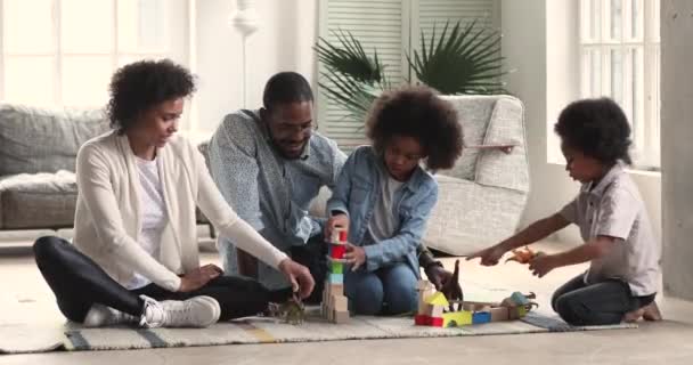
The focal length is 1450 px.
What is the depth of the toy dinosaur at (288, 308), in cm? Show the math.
Edge pixels: (268, 310), (304, 310)
Physical span ≈ 11.3 cm
Apparent span = 304 - 268 = 36 px
Depth = focal length * physical span / apparent span = 1450 * 11.3 / 36 = 455.1 cm
